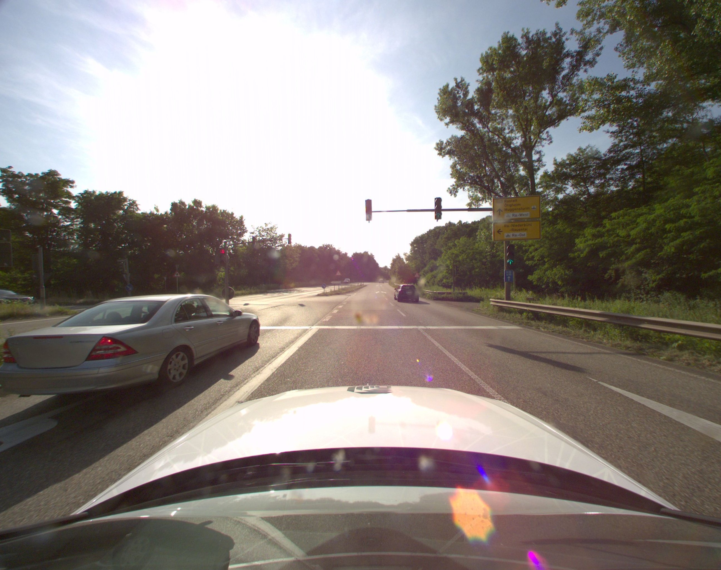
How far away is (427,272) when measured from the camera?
6652cm

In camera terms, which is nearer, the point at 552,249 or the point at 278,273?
the point at 552,249

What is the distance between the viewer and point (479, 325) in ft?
32.2

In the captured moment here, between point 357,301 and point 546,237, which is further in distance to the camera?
point 546,237

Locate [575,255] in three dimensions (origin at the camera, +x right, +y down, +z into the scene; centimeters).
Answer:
(1846, -246, 2377)

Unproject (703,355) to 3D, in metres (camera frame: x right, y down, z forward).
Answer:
(6.40, 1.34, 5.10)

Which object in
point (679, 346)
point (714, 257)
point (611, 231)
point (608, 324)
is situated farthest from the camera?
point (611, 231)

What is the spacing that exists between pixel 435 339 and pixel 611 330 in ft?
15.7

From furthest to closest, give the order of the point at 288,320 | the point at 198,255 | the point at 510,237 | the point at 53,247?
the point at 198,255
the point at 53,247
the point at 510,237
the point at 288,320

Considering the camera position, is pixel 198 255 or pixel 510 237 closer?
pixel 510 237

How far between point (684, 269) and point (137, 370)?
2479 centimetres

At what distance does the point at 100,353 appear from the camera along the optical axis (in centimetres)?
334

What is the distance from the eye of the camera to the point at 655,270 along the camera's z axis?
57.2 feet

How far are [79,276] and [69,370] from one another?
152 ft

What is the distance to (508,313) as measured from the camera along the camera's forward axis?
12700 mm

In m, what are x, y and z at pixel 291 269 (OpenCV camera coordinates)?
(-16.72, -3.03, 61.12)

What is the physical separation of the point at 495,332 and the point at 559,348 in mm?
2159

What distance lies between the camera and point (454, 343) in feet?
22.5

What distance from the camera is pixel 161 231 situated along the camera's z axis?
37435mm

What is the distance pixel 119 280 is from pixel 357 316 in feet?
135

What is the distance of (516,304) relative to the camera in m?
11.9

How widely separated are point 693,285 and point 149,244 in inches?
2243

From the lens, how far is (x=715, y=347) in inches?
207
